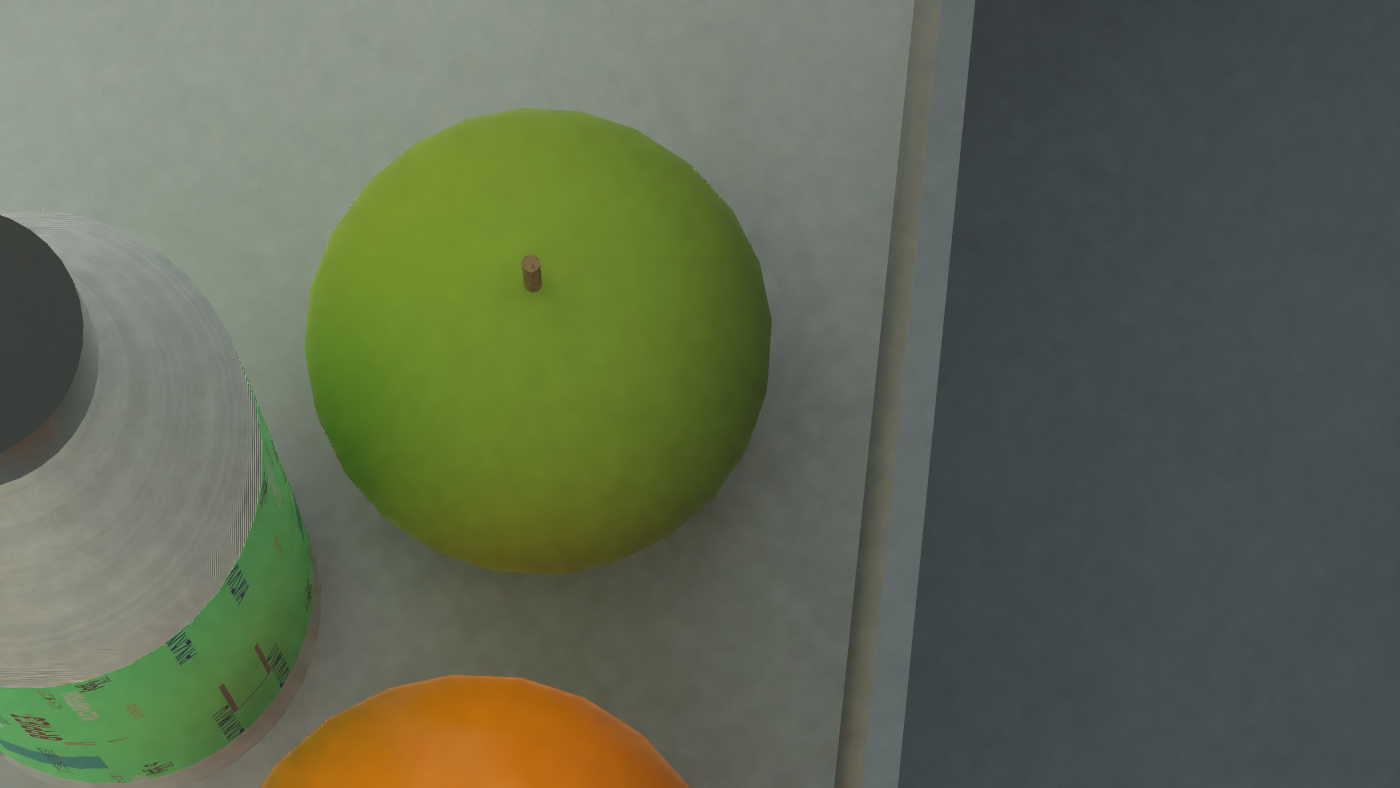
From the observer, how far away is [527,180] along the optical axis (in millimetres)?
561

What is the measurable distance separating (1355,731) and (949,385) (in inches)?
3.15

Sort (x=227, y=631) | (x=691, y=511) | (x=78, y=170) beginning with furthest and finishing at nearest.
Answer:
(x=78, y=170) > (x=691, y=511) > (x=227, y=631)

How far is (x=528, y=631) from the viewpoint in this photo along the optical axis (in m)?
0.61

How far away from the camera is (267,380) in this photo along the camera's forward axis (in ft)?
2.02

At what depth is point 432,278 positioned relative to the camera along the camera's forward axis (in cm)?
55.7

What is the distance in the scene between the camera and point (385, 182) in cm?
57.2

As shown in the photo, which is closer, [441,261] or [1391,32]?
[441,261]

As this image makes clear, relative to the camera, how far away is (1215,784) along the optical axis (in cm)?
59.9

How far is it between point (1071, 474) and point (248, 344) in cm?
12.7

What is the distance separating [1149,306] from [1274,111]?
0.04m

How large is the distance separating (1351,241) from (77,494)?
0.23m

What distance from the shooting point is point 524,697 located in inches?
21.75

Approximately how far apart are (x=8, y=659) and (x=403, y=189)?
0.11 meters

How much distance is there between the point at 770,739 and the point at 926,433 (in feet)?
0.40

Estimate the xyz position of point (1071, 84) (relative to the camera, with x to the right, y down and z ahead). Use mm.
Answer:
(58, -48, 625)

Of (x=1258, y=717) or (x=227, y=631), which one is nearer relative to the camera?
(x=227, y=631)

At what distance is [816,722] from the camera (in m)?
0.60

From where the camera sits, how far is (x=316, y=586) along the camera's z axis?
0.60 metres

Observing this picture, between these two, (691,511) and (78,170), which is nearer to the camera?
(691,511)

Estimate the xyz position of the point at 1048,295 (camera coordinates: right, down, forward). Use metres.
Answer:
(0.053, -0.015, 0.617)

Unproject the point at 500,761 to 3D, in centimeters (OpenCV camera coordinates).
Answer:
(-2.7, 4.9, 53.9)

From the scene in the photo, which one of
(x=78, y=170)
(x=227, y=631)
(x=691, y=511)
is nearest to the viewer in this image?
(x=227, y=631)
